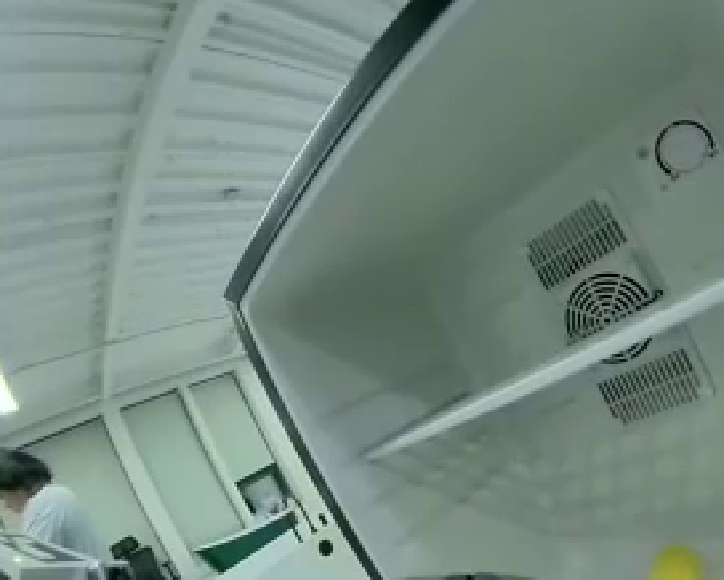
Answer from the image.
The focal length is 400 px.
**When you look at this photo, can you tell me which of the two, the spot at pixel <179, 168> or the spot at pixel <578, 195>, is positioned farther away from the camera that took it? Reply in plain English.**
Farther: the spot at pixel <179, 168>

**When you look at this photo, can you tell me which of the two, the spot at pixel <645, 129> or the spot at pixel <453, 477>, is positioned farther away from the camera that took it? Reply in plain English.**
Farther: the spot at pixel <453, 477>

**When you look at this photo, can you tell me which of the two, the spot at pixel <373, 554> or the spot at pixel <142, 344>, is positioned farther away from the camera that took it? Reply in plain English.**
Farther: the spot at pixel <142, 344>

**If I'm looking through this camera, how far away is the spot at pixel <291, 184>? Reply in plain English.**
The camera is 264 millimetres from the spot at pixel <291, 184>.

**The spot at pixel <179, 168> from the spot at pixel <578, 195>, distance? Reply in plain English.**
Best guess: 2546 millimetres.

